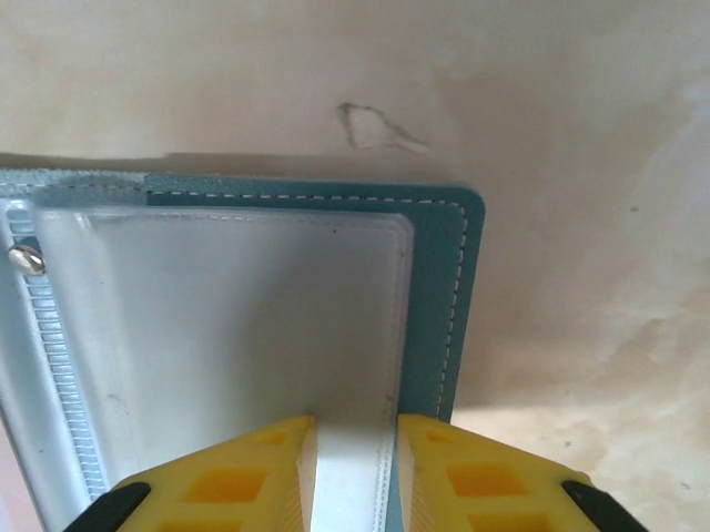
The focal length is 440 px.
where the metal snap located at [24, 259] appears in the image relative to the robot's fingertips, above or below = above
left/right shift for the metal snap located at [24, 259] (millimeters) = 62 left
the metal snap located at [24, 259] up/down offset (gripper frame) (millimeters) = 39 up
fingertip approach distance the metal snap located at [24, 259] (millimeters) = 5
